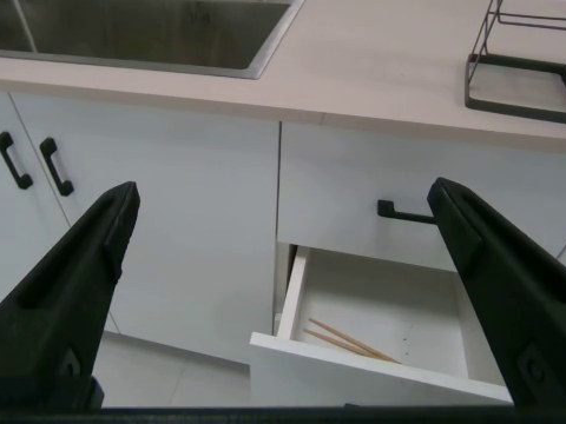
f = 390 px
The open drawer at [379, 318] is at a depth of 72.3 centimetres.
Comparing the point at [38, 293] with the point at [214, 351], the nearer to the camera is the point at [38, 293].
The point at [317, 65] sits 55.2 centimetres from the camera.
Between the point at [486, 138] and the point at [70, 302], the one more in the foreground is the point at [70, 302].
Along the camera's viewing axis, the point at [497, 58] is 54.6 centimetres out.
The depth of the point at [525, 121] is 43.6 centimetres.
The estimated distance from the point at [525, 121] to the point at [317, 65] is 26.9 centimetres.
